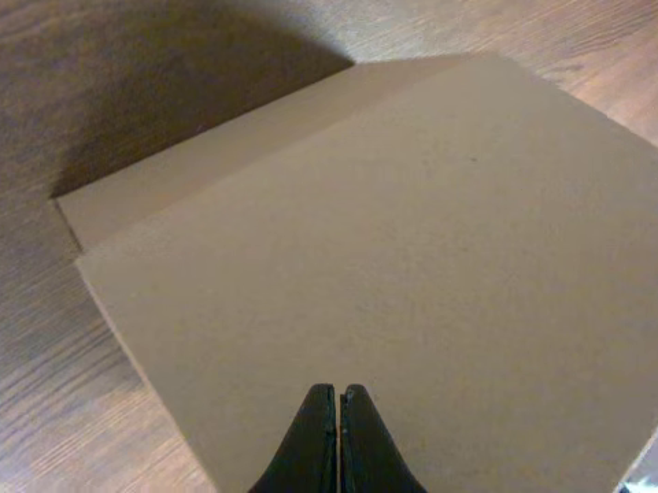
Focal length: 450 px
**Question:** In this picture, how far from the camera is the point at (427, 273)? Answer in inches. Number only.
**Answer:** 5.0

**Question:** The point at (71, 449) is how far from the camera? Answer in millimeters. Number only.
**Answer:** 243

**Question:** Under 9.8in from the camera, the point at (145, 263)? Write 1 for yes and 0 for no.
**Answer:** 1

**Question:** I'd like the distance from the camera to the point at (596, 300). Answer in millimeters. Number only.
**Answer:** 122

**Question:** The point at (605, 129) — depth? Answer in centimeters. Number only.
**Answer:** 17.0

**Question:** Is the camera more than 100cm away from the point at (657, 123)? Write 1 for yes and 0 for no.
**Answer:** 0

